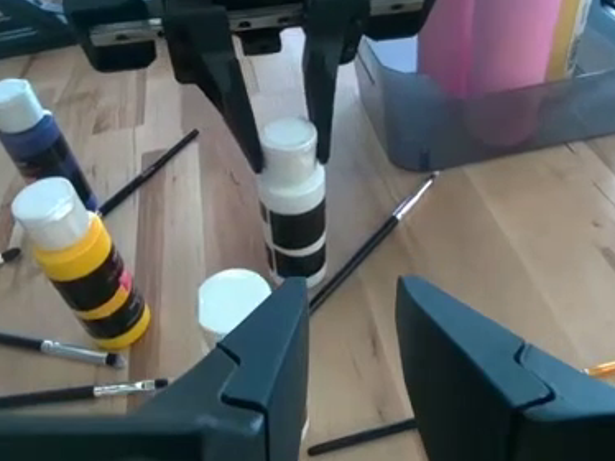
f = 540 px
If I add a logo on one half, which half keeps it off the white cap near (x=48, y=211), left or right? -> right
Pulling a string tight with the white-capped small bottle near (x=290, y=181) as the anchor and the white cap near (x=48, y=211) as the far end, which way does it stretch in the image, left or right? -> left
